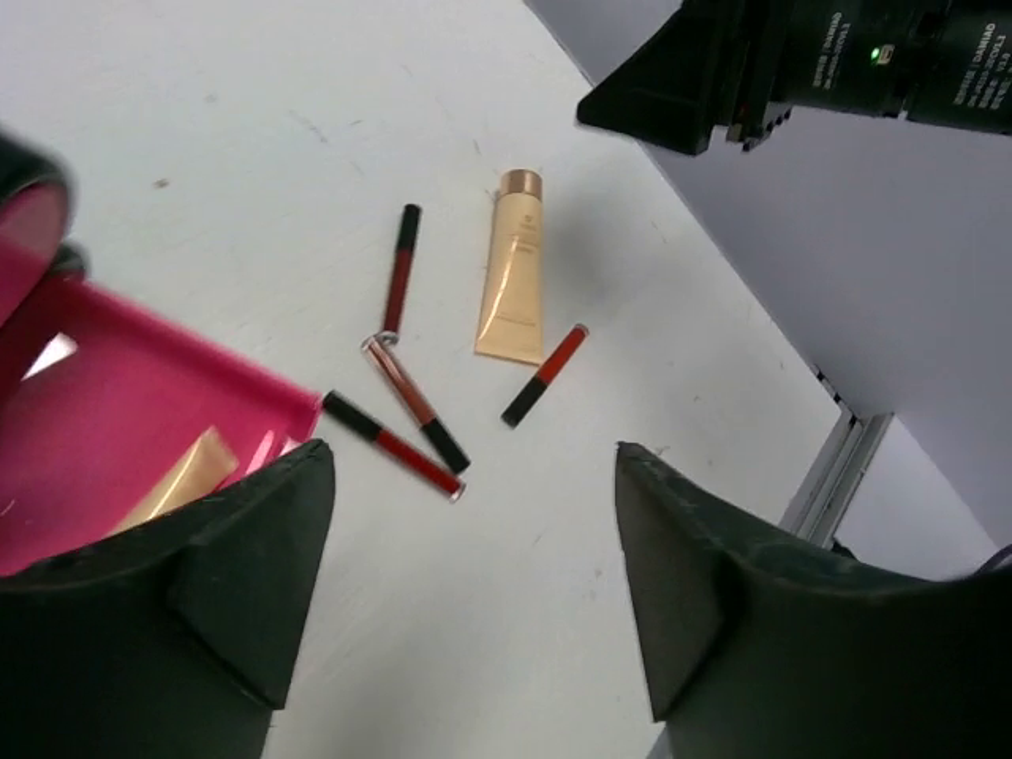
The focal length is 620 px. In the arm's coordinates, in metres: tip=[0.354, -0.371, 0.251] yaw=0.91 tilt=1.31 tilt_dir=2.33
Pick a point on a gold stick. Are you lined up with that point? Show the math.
Gold stick: pixel (174, 475)
Spot straight below the gripper: (285, 556)
Gap right in the image ≈ -0.063 m
Gap up in the image ≈ 0.022 m
Image right, in the arm's axes = (cos(yaw), sin(yaw)) = (cos(0.91), sin(0.91)) = (0.614, 0.790)
Image up, in the arm's axes = (-sin(yaw), cos(yaw)) = (-0.790, 0.614)
Move = gap right × image right + gap up × image up = -0.063 × (0.614, 0.790) + 0.022 × (-0.790, 0.614) = (-0.056, -0.036) m
New position = tip + move = (0.354, -0.371) + (-0.056, -0.036) = (0.298, -0.407) m
Length of the move = √((-0.056)² + (-0.036)²) = 0.067 m
Lined up (within 0.02 m)? 0.067 ≥ 0.02, so no
